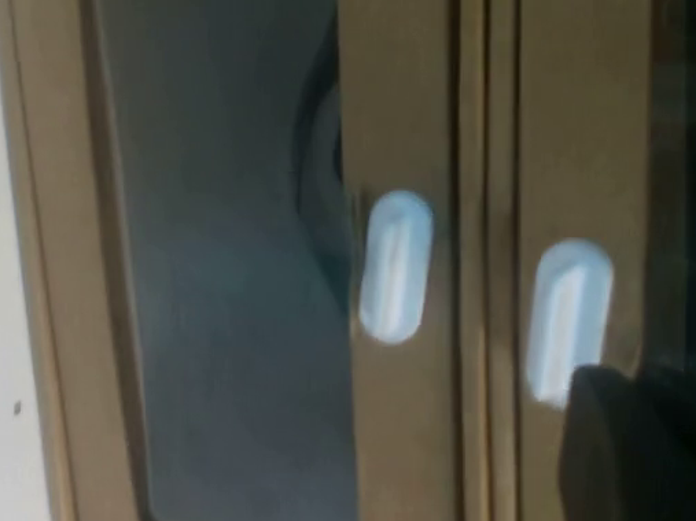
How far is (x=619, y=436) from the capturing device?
0.091 m

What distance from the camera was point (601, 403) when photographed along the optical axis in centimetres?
10.0

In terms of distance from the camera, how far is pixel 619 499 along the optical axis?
0.076 meters

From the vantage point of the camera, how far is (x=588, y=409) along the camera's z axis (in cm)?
10.3

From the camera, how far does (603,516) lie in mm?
74
